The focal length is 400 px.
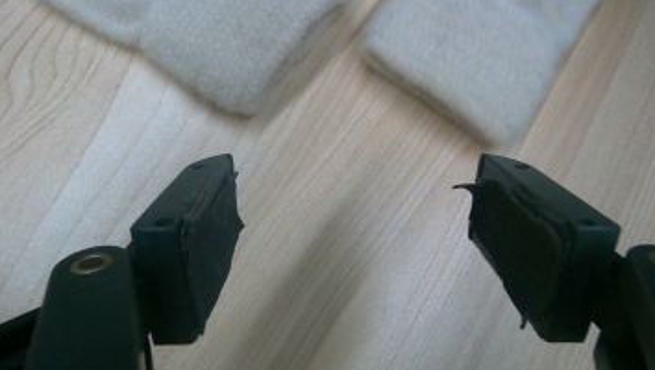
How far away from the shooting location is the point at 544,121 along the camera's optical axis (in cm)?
17.5

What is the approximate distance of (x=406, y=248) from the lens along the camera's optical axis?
15.1 centimetres

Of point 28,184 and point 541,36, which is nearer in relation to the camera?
point 28,184

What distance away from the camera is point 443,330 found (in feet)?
0.474

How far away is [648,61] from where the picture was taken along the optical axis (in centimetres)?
19.3

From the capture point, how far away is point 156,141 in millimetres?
149

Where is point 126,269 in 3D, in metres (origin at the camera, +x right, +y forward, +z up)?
(-0.034, 0.068, -0.014)

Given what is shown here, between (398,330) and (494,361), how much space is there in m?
0.038

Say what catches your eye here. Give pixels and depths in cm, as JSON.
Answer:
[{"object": "glove", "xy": [481, 52], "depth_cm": 15.8}]

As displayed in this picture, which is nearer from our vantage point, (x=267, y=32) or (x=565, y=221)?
(x=565, y=221)

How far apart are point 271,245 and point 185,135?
52 millimetres

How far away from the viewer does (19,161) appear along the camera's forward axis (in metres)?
0.140

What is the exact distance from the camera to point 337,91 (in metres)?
0.165

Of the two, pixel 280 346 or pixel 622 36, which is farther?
pixel 622 36

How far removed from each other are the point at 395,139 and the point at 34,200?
13.3cm

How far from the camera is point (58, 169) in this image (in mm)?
141

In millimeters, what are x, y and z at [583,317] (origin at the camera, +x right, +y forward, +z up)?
(48, 75, -25)

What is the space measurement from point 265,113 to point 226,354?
0.290 ft
